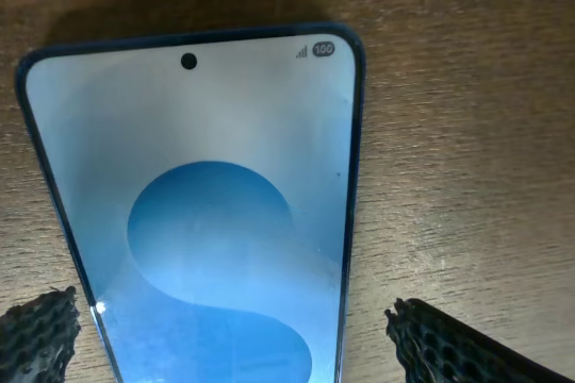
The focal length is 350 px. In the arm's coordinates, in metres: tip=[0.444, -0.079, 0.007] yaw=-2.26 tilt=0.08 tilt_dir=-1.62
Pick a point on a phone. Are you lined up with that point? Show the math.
Phone: at (194, 128)
Spot straight below the gripper: (236, 292)
Error right in the picture ≈ -0.010 m
Error up in the picture ≈ 0.050 m
Picture right, in the arm's axes = (cos(yaw), sin(yaw)) = (cos(-2.26), sin(-2.26)) = (-0.636, -0.772)
Picture up, in the arm's axes = (-sin(yaw), cos(yaw)) = (0.772, -0.636)
Move = error right × picture right + error up × picture up = -0.010 × (-0.636, -0.772) + 0.050 × (0.772, -0.636) = (0.045, -0.024) m
Goal = tip + move = (0.444, -0.079) + (0.045, -0.024) = (0.489, -0.103) m
Distance to move = √(0.045² + (-0.024)²) = 0.051 m
Lined up (within 0.02 m)? 0.051 ≥ 0.02, so no
